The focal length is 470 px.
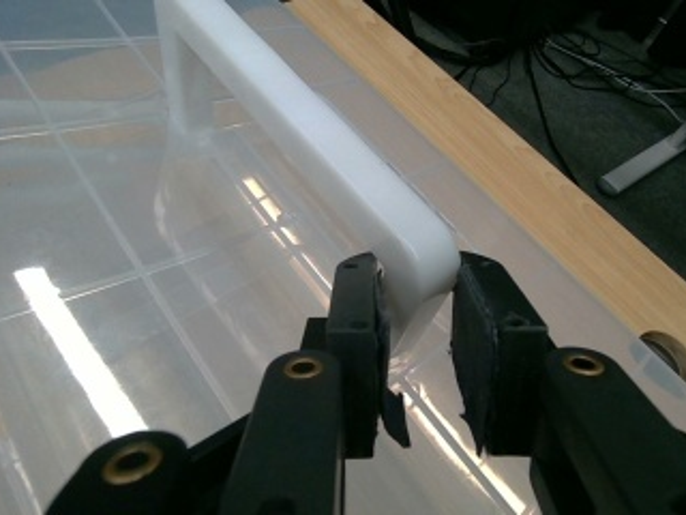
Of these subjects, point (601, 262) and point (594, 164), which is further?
point (594, 164)

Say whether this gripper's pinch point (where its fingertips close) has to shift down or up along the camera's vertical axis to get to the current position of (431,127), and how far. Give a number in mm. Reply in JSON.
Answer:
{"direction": "up", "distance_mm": 139}

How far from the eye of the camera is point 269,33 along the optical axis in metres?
0.53

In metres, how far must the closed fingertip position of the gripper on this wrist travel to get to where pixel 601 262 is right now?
0.36

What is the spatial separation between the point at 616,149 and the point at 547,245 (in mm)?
1302

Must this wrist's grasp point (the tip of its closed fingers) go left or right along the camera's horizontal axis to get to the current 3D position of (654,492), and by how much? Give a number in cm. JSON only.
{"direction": "right", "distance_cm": 1.6}

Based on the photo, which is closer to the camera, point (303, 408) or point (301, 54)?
point (303, 408)

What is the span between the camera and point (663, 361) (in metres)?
0.35

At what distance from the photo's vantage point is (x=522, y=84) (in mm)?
1578

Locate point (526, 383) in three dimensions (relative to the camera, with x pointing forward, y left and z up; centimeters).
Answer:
(7.7, -3.1, -2.1)

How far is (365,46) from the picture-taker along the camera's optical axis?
53.1 cm

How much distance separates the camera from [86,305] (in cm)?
33.2

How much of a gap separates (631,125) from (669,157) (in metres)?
0.18

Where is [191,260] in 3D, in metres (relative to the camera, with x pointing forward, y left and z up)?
(0.357, 0.112, -0.002)

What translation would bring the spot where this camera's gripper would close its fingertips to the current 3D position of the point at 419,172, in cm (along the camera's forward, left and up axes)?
(32.4, -5.5, 8.6)

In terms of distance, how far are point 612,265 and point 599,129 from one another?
4.332 feet

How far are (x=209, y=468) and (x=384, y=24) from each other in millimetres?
582

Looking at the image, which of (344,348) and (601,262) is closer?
(344,348)

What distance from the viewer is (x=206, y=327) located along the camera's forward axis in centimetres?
32.9

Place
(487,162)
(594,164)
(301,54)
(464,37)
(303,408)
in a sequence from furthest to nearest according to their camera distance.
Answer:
(464,37) > (594,164) > (301,54) > (487,162) > (303,408)

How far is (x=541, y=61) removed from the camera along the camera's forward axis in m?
1.65

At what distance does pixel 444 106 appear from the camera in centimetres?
48.9

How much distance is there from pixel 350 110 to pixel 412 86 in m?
0.08

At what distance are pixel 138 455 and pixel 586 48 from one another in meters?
2.09

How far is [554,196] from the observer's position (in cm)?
43.6

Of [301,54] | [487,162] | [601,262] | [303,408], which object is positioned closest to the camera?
[303,408]

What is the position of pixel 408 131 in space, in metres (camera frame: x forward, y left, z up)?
(0.464, -0.066, 0.126)
